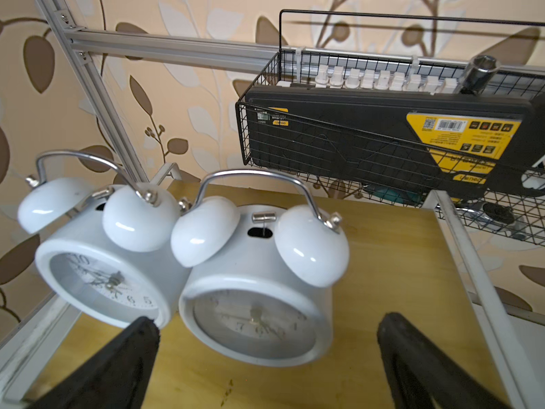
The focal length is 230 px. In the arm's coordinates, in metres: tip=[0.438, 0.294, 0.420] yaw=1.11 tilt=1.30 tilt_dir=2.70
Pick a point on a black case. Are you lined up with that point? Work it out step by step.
Black case: pixel (356, 134)
Going straight down, the gripper lands at: (270, 370)
Error right in the image: about 0.088 m
Error up in the image: about 0.173 m
Image right, in the arm's axes = (cos(yaw), sin(yaw)) = (cos(1.11), sin(1.11)) = (0.445, 0.896)
Image up, in the arm's axes = (-sin(yaw), cos(yaw)) = (-0.896, 0.445)
Move = error right * image right + error up * image up = 0.088 * (0.445, 0.896) + 0.173 * (-0.896, 0.445) = (-0.116, 0.156) m
Target = tip + move = (0.438, 0.294) + (-0.116, 0.156) = (0.322, 0.450) m
Distance to move = sqrt((-0.116)^2 + 0.156^2) = 0.194 m
Lined up (within 0.02 m)? 0.194 >= 0.02, so no
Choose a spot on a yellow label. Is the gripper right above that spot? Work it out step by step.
Yellow label: pixel (463, 141)
Going straight down, the gripper lands at: (270, 370)
Error right in the image: about 0.172 m
Error up in the image: about 0.148 m
Image right, in the arm's axes = (cos(yaw), sin(yaw)) = (cos(1.11), sin(1.11)) = (0.445, 0.896)
Image up, in the arm's axes = (-sin(yaw), cos(yaw)) = (-0.896, 0.445)
Move = error right * image right + error up * image up = 0.172 * (0.445, 0.896) + 0.148 * (-0.896, 0.445) = (-0.056, 0.220) m
Target = tip + move = (0.438, 0.294) + (-0.056, 0.220) = (0.382, 0.514) m
Distance to move = sqrt((-0.056)^2 + 0.220^2) = 0.227 m
Lined up (within 0.02 m)? 0.227 >= 0.02, so no
